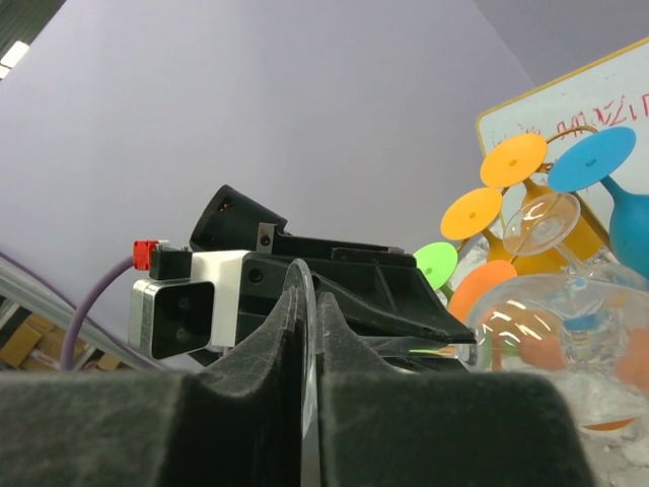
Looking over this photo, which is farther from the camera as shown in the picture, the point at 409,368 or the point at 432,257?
the point at 432,257

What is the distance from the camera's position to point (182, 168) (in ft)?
2.595

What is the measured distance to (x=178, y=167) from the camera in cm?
78.9

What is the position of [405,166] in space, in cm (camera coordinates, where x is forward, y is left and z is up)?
(89.6, -17.4, 17.9)

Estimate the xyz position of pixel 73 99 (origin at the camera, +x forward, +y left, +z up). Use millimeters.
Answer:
(719, 465, 268)

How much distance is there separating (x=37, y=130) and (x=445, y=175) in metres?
0.834

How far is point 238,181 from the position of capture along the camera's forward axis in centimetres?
82.1

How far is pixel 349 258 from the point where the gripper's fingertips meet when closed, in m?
0.080

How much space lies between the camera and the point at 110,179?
76.6cm

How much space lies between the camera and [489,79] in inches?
35.00

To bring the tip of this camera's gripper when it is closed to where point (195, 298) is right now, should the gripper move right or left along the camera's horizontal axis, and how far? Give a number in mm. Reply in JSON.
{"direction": "left", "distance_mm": 69}

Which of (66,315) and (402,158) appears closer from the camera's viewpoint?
(66,315)

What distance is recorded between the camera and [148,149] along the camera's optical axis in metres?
0.768

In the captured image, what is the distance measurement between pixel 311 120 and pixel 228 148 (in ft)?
0.591

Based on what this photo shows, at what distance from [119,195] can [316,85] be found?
0.451m

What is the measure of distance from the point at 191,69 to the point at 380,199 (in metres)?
0.469

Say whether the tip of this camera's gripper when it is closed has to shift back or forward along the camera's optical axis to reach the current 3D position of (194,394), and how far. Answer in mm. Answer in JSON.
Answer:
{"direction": "back", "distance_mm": 115}

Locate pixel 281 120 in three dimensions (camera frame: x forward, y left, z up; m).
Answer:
(0.809, 0.094, 0.257)

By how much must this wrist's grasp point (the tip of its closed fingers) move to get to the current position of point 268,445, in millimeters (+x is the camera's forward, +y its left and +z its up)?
(-93, 3, -9)

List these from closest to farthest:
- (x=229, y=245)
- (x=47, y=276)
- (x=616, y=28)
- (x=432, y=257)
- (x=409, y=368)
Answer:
(x=409, y=368), (x=229, y=245), (x=432, y=257), (x=616, y=28), (x=47, y=276)

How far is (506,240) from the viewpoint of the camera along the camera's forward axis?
0.362 m

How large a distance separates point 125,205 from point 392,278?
0.720m

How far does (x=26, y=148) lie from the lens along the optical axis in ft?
2.367

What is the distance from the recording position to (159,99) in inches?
29.55

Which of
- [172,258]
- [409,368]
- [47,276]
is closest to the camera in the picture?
[409,368]

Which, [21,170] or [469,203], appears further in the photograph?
[21,170]

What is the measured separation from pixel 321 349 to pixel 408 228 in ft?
2.870
